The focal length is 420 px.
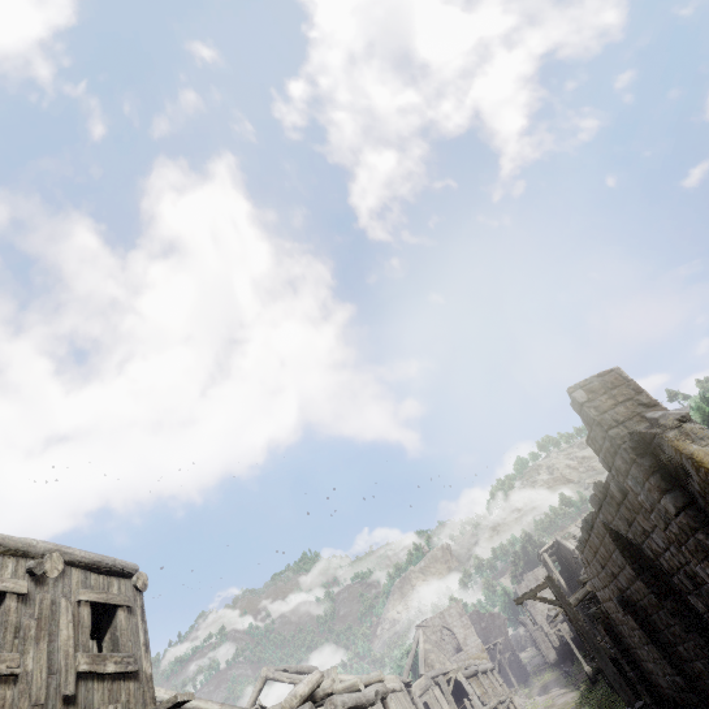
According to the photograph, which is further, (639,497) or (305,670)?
(305,670)

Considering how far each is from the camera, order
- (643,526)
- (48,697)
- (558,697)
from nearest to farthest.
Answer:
(48,697), (643,526), (558,697)

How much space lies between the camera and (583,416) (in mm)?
9196

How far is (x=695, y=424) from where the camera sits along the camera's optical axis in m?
7.30

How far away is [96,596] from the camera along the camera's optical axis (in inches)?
337

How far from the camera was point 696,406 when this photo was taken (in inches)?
1294

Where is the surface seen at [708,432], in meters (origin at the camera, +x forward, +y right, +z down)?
(7.12, 6.27, 1.38)

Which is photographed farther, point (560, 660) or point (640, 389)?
point (560, 660)

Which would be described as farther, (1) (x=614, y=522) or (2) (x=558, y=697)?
(2) (x=558, y=697)

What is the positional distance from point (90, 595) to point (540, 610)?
7540cm

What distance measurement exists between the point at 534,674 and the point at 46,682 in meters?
74.8

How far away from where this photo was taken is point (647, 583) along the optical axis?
38.0 feet

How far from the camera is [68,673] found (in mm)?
7242

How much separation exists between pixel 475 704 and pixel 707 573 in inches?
1028

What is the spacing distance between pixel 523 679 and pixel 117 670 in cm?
7395

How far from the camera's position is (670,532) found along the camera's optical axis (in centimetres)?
813

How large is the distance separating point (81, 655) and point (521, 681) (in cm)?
7473

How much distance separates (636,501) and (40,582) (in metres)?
12.3

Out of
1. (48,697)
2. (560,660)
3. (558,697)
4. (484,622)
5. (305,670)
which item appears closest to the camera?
(48,697)

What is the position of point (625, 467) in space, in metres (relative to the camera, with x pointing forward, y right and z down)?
(8.55, 5.71, 2.38)

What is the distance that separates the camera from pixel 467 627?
47.0 metres

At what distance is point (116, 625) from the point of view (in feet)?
28.7

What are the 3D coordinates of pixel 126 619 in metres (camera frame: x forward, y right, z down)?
(8.94, -4.66, 5.48)
